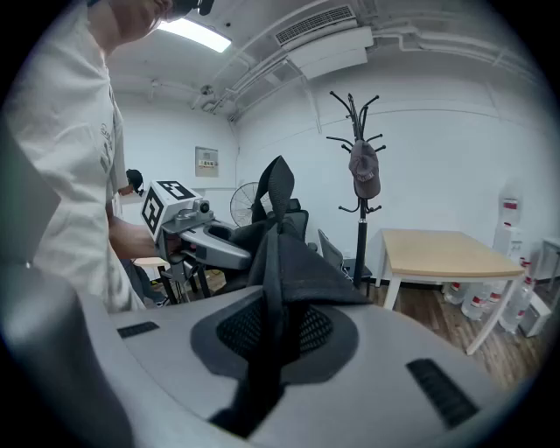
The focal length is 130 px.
far object the point at (x=371, y=129) vs the point at (x=190, y=122) = the point at (x=190, y=122)
closest to lens, the point at (x=339, y=168) or the point at (x=227, y=213) = the point at (x=339, y=168)
depth reading for the point at (x=264, y=152) = 7 ft
the point at (x=232, y=118) z-depth = 8 ft
